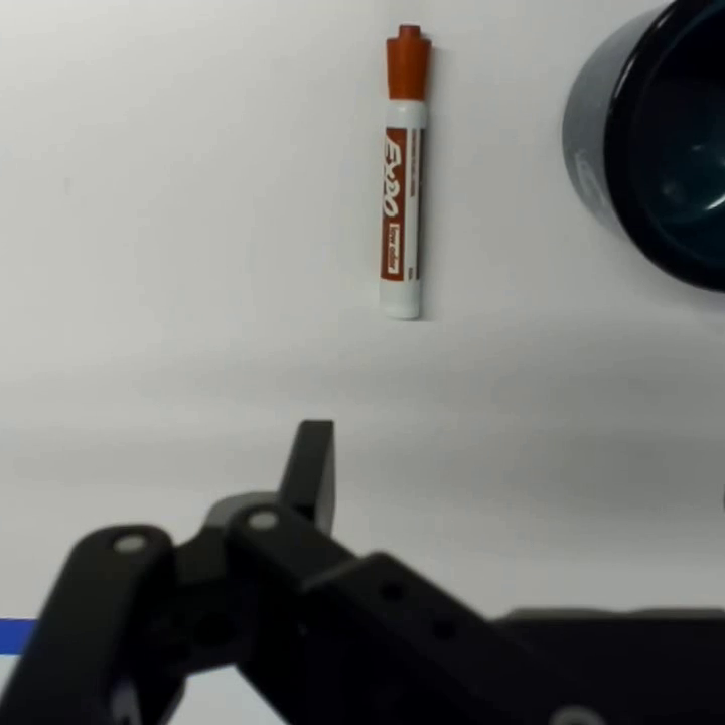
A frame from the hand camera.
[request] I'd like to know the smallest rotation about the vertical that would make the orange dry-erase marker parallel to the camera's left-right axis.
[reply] ~90°
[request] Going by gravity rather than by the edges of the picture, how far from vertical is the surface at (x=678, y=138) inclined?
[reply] ~85°
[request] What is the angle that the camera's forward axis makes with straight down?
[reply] ~19°
